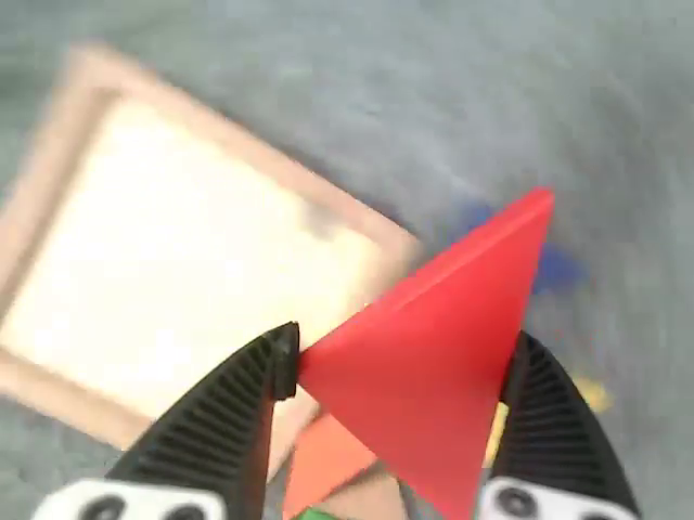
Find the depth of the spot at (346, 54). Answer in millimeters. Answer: Around 176 millimeters
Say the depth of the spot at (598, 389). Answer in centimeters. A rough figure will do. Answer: Around 21 centimeters
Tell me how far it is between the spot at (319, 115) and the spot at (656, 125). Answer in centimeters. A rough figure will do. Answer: Around 13 centimeters
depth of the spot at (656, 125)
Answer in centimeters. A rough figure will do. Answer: Around 19 centimeters
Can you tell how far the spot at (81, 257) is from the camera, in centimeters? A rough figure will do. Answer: Around 18 centimeters
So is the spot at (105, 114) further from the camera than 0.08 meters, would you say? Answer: Yes
